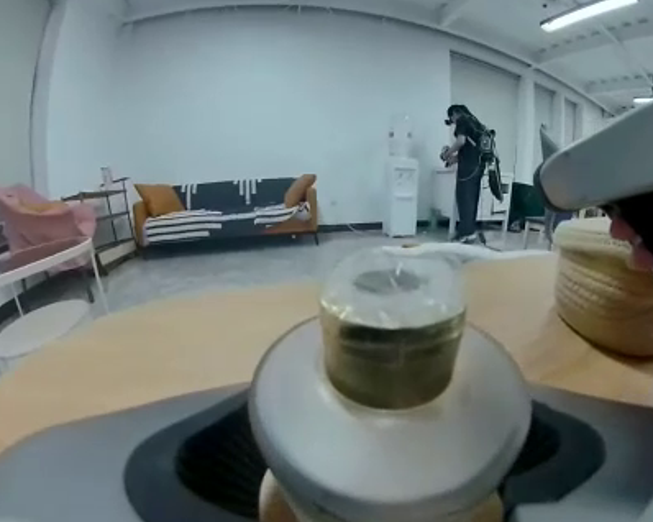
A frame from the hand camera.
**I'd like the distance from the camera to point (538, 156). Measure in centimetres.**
about 325.3 cm

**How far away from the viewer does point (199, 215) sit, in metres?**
about 2.178 m

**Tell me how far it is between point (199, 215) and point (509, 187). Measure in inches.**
about 146.7 in

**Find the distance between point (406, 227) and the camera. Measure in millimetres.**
about 2609 mm

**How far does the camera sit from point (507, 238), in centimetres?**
about 258.5 cm

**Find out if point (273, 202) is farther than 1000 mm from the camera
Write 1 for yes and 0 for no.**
1

